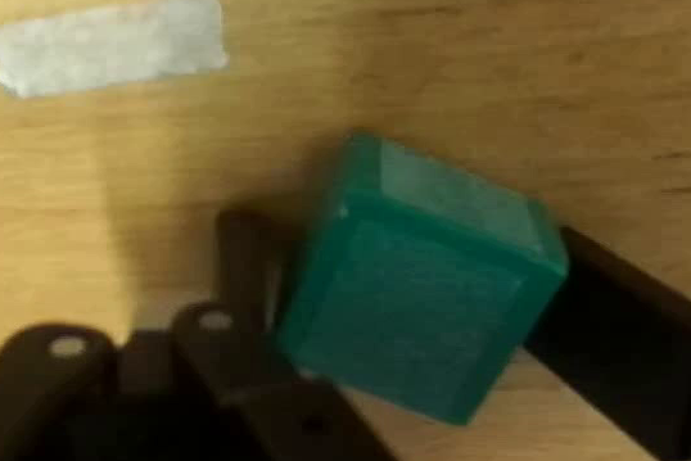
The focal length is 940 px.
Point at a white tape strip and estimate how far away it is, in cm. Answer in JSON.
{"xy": [104, 45], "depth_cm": 15.3}
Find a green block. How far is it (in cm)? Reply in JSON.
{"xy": [416, 290], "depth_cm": 13.4}
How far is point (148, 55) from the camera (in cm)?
15.3
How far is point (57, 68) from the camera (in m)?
0.16
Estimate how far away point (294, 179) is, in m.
0.16
